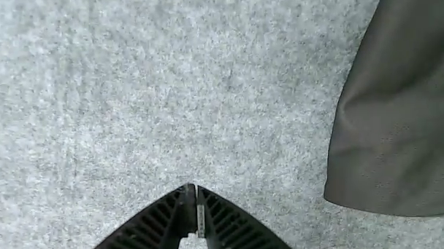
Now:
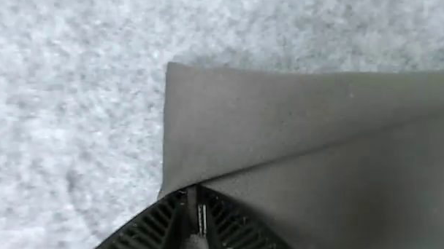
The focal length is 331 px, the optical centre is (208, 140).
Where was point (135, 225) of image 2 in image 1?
on the gripper
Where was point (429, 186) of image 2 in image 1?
out of view
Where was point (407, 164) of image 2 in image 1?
out of view
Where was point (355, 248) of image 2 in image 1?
out of view
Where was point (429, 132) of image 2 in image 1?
out of view
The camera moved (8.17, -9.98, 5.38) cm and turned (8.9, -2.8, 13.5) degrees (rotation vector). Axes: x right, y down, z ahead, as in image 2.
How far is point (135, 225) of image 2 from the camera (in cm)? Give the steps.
Same point in image 1: it moves with the camera, so can't triangulate
Estimated depth: about 10.5 cm
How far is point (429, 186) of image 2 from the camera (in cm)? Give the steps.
Same point in image 1: out of view, so can't triangulate
Estimated depth: about 12.6 cm
